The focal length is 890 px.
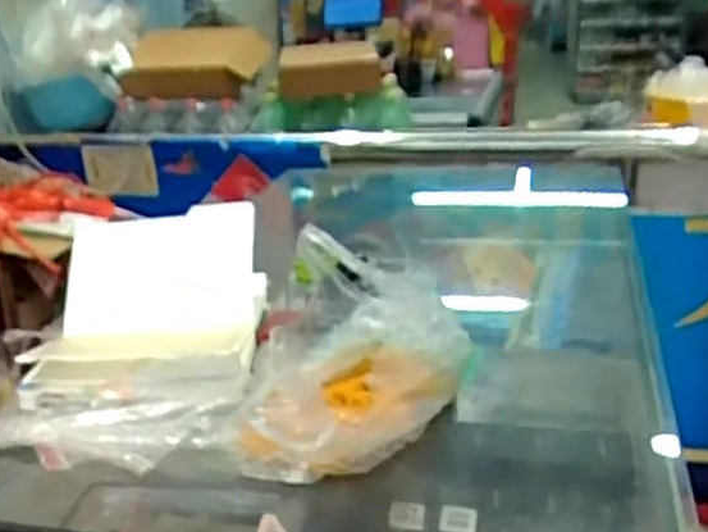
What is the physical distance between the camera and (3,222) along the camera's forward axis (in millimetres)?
2211

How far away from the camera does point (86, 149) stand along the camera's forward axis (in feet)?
8.293

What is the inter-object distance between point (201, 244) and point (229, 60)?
6.385 ft

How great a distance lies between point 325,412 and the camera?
2.304 feet

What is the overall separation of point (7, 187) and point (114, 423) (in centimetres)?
178.3

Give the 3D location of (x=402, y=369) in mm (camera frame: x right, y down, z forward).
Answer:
(37, 81, 705)

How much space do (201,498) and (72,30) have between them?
2167mm

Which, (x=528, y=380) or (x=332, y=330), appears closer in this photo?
(x=332, y=330)

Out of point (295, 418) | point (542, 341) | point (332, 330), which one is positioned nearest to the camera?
point (295, 418)

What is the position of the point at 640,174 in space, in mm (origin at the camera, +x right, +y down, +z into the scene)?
(613, -195, 2006)

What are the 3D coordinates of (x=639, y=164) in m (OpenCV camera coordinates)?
(0.606, -0.215, 1.992)

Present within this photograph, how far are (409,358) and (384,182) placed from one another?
1360 mm

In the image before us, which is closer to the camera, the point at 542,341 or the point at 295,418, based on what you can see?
the point at 295,418

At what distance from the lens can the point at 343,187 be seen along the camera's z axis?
2074 mm

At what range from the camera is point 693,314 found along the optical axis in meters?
2.050

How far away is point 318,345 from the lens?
30.59 inches

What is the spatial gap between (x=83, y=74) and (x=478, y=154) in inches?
53.32

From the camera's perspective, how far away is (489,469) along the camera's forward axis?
0.837m

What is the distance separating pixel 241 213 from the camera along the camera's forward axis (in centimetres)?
94.0

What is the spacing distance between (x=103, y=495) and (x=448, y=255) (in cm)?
82.7

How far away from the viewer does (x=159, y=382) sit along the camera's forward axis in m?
0.785

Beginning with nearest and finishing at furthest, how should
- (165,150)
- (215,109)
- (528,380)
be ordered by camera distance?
(528,380), (165,150), (215,109)

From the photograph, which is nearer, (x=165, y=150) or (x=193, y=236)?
(x=193, y=236)
